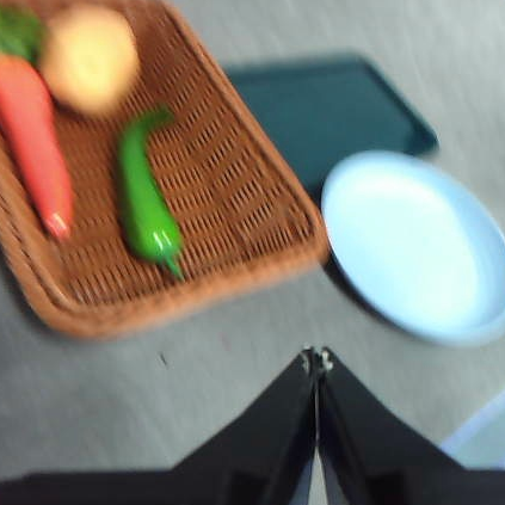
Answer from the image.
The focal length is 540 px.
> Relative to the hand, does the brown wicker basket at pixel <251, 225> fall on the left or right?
That's left.
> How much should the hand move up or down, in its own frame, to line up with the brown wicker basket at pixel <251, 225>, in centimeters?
Shift 5.0 cm down.
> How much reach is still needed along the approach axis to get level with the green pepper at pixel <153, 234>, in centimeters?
22.5 cm forward.
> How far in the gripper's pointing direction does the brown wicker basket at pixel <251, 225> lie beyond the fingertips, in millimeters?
About 286 mm.
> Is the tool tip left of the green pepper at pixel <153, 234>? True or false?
false
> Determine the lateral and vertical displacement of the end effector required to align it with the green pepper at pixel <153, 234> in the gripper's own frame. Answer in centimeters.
Go 10.6 cm left and 3.8 cm down.
